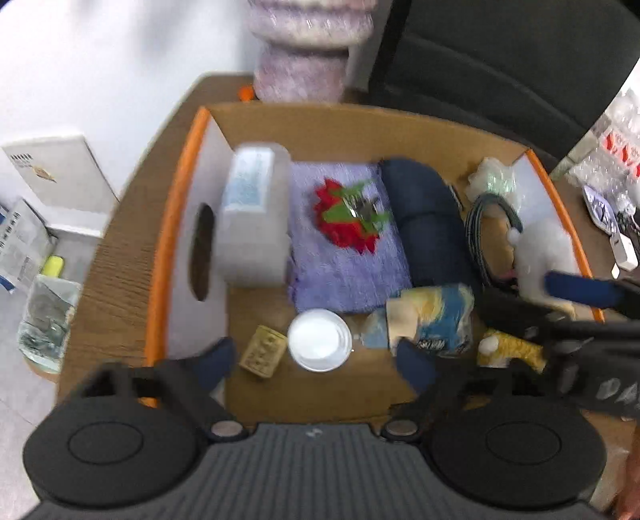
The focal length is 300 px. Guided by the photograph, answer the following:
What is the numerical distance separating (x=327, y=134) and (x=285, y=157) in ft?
0.225

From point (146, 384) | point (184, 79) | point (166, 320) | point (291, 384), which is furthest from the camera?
point (184, 79)

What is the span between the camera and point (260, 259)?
180 millimetres

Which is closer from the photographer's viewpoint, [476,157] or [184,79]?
[476,157]

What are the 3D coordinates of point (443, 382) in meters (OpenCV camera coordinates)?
(0.038, 0.034, 0.079)

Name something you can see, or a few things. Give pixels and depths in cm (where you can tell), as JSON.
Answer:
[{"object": "white cup", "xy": [320, 340], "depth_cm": 19.1}, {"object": "black chair", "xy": [512, 64], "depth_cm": 20.0}, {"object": "coiled cable", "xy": [475, 236]}, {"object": "dark blue roll", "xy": [428, 228], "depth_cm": 21.2}, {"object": "open cardboard box", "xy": [360, 132], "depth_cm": 23.7}, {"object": "purple cloth", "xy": [344, 256], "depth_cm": 22.3}]

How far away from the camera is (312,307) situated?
206 mm

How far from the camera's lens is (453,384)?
76 mm

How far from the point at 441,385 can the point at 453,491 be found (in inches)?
1.63

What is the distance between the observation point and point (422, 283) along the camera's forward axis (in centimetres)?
20.5

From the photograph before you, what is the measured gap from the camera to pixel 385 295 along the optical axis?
215 mm

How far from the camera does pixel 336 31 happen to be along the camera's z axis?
0.204 metres

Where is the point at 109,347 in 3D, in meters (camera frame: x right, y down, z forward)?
(-0.153, 0.059, 0.177)

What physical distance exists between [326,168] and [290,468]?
25.3cm

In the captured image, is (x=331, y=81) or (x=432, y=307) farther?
(x=331, y=81)

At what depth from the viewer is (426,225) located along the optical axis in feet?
0.699

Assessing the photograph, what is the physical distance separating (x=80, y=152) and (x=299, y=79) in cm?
59.5

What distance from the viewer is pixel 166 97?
0.398 m
